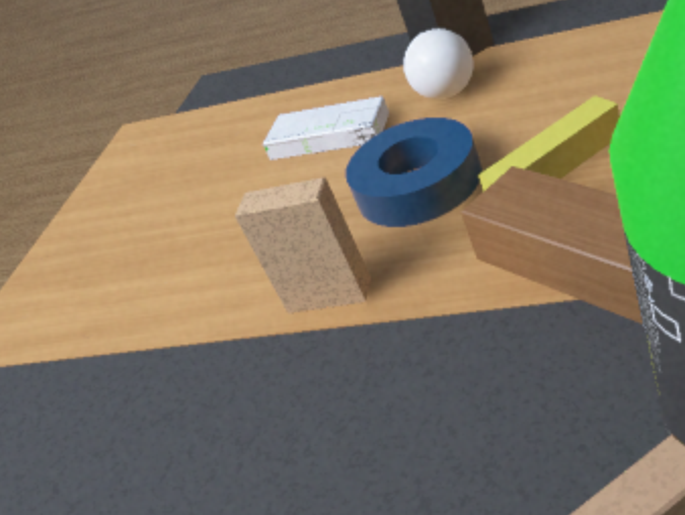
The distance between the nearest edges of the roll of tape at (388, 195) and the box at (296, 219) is 37mm.
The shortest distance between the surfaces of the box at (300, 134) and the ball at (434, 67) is 17mm.
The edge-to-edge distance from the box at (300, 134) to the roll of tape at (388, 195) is 24mm.
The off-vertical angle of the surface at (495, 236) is 1 degree.
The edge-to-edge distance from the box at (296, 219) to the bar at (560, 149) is 67mm.
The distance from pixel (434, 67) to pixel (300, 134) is 87mm.
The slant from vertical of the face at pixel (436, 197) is 0 degrees.
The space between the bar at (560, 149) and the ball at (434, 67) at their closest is 87mm.
